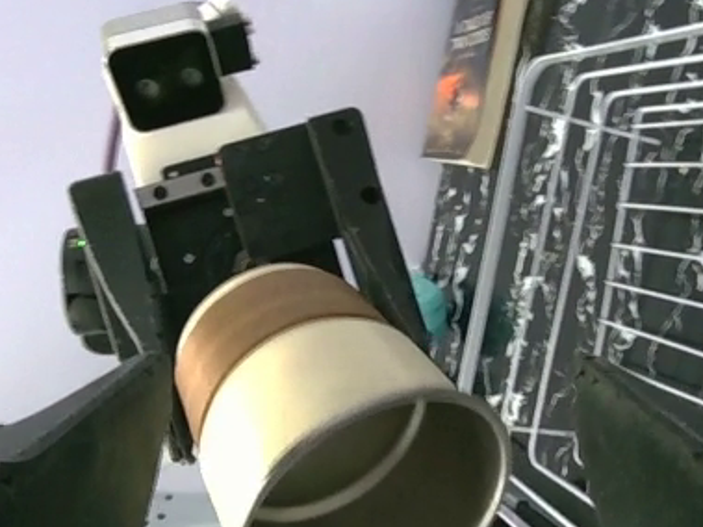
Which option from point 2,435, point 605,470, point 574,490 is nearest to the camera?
point 2,435

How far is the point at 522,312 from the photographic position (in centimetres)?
68.9

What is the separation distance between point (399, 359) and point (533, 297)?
521mm

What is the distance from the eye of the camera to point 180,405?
219 millimetres

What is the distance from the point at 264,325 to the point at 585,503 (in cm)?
45.2

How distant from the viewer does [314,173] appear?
0.980ft

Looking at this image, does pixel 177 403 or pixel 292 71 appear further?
pixel 292 71

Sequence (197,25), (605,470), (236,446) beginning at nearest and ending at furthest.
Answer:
1. (605,470)
2. (236,446)
3. (197,25)

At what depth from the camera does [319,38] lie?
87.8 centimetres

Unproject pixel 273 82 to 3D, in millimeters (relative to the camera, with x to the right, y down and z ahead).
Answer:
(-92, -214, 867)

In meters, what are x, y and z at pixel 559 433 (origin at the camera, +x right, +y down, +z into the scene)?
(0.175, 0.143, 0.605)

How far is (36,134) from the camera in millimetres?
795

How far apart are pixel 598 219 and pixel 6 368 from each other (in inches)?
25.37

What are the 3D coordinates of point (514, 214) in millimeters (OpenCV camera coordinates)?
(164, -49, 726)

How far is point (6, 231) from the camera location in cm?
79.7

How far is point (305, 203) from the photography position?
0.30 m

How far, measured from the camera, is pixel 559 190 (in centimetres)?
66.0

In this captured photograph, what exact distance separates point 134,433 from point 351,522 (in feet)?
0.33

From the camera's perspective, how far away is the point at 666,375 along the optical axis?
0.50 m

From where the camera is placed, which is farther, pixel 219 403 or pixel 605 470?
pixel 219 403

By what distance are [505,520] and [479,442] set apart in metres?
0.50

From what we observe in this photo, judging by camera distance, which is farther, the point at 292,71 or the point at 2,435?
the point at 292,71

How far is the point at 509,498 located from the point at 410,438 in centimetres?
48.5
